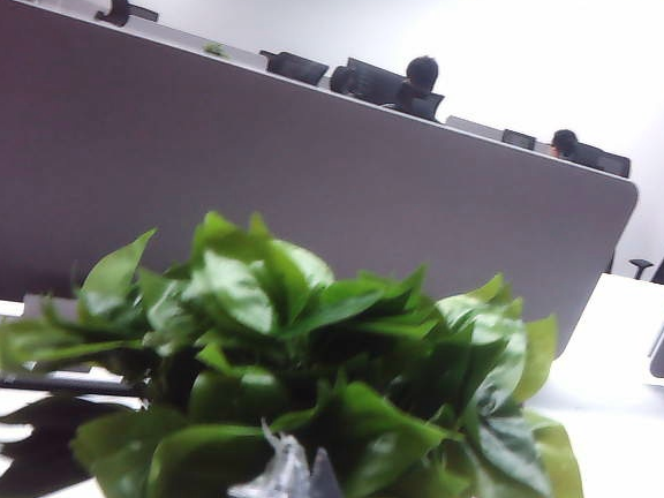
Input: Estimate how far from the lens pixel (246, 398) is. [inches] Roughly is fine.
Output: 9 inches
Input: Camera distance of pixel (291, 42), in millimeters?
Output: 4431 millimeters
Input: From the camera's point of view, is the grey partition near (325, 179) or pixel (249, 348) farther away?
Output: the grey partition near (325, 179)
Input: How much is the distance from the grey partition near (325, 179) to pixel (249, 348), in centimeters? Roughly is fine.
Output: 43 centimeters
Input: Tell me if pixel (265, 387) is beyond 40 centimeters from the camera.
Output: no
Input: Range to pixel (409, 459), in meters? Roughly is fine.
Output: 0.20 meters
